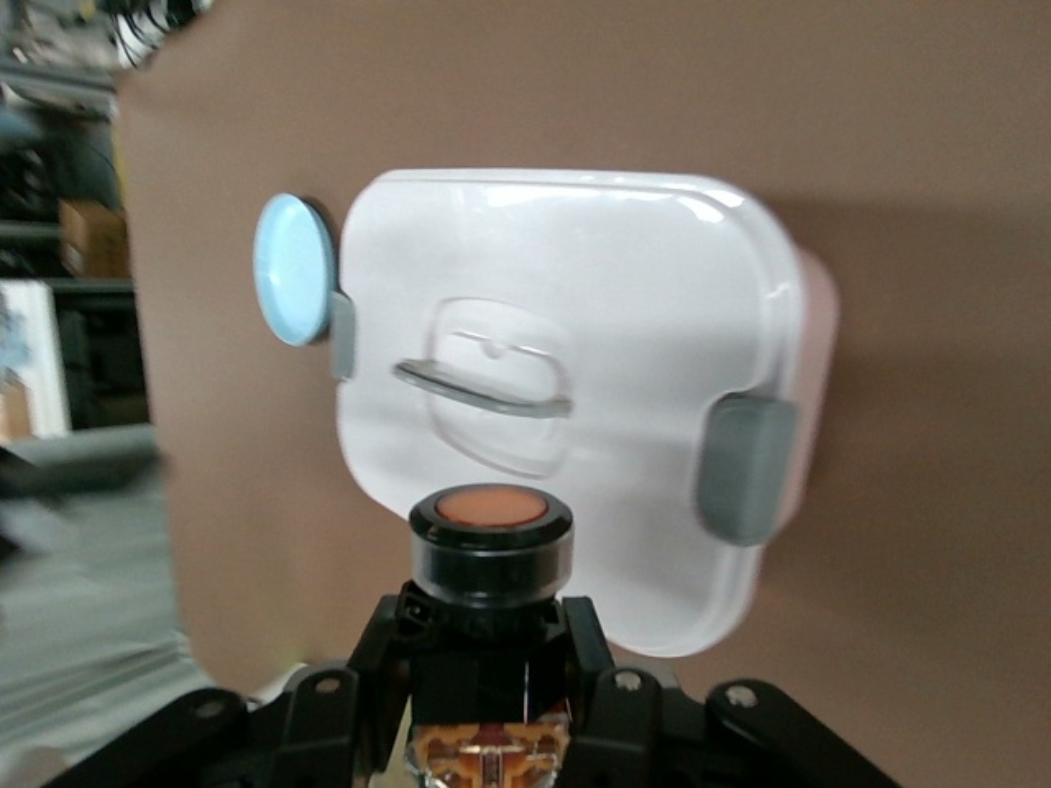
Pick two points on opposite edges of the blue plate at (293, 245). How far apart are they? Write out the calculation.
Real span: about 17.9 cm
Opposite edges: (294, 197), (294, 343)
Span in the image = 343 - 197 = 146 px
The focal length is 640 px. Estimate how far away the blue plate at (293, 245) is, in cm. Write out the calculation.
Distance = focal length * real span / span in the image = 640 * 17.9 / 146 = 78.5 cm
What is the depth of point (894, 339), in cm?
36.0
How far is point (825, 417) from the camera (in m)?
0.39
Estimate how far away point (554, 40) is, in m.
0.49
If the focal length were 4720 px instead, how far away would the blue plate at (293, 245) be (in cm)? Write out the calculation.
Distance = focal length * real span / span in the image = 4720 * 17.9 / 146 = 578.7 cm
